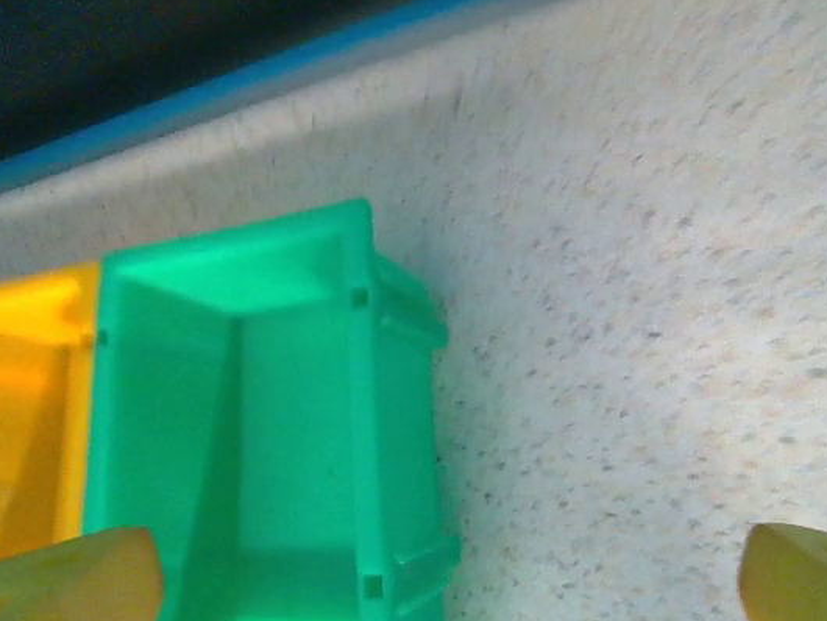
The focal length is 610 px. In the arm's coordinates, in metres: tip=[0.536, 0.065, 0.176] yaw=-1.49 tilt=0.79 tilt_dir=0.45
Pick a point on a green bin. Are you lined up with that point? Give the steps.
Green bin: at (261, 425)
Going straight down, the gripper lands at: (587, 517)
Offset right in the picture ≈ -0.148 m
Offset up in the picture ≈ 0.042 m
Picture right, in the arm's axes = (cos(yaw), sin(yaw)) = (cos(-1.49), sin(-1.49)) = (0.081, -0.997)
Picture up, in the arm's axes = (-sin(yaw), cos(yaw)) = (0.997, 0.081)
Move = offset right × picture right + offset up × picture up = -0.148 × (0.081, -0.997) + 0.042 × (0.997, 0.081) = (0.030, 0.151) m
Target = tip + move = (0.536, 0.065) + (0.030, 0.151) = (0.566, 0.216) m
Length of the move = √(0.030² + 0.151²) = 0.154 m
Lined up (within 0.02 m)? 0.154 ≥ 0.02, so no
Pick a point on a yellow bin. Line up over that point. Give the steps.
Yellow bin: at (16, 340)
Going straight down, the gripper lands at: (587, 517)
Offset right in the picture ≈ -0.277 m
Offset up in the picture ≈ 0.087 m
Picture right, in the arm's axes = (cos(yaw), sin(yaw)) = (cos(-1.49), sin(-1.49)) = (0.081, -0.997)
Picture up, in the arm's axes = (-sin(yaw), cos(yaw)) = (0.997, 0.081)
Move = offset right × picture right + offset up × picture up = -0.277 × (0.081, -0.997) + 0.087 × (0.997, 0.081) = (0.064, 0.283) m
Target = tip + move = (0.536, 0.065) + (0.064, 0.283) = (0.600, 0.348) m
Length of the move = √(0.064² + 0.283²) = 0.290 m
Lined up before moving (within 0.02 m)? 0.290 ≥ 0.02, so no
